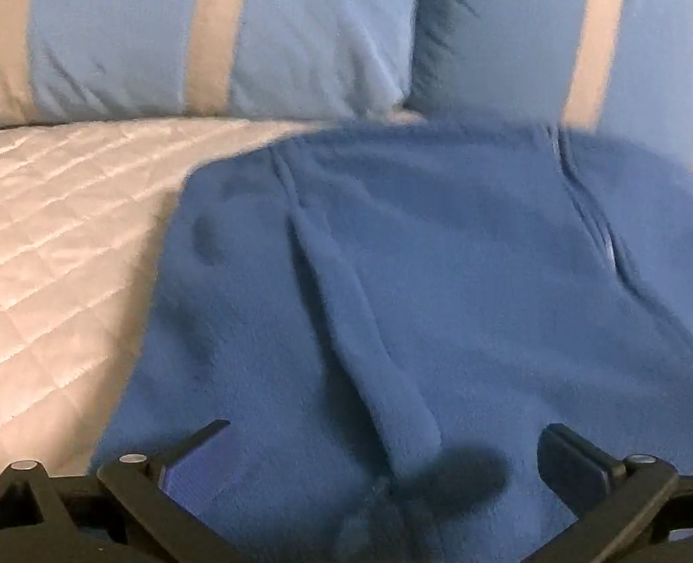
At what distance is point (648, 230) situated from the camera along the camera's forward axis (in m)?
0.30

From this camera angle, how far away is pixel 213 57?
408 millimetres

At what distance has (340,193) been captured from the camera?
0.28m

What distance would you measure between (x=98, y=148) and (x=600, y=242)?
0.41 m

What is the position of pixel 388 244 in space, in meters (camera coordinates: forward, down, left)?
(0.257, -0.019, -0.021)

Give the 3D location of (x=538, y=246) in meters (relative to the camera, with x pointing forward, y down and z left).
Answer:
(0.273, -0.021, -0.109)

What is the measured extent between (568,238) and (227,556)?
0.27m

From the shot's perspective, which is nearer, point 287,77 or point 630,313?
point 630,313

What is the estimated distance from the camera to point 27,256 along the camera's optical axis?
0.30 m

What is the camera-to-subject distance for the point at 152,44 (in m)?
0.39

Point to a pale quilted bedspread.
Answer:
(22, 270)

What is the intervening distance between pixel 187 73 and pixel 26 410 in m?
0.32

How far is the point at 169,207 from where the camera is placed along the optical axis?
349 millimetres

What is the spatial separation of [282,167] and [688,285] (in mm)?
271

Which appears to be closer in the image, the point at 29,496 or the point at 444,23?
the point at 29,496

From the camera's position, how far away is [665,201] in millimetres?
332

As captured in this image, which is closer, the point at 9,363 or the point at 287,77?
the point at 9,363

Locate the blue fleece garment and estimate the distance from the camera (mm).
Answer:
(458, 283), 247 mm

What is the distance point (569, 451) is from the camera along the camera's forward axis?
0.352 ft
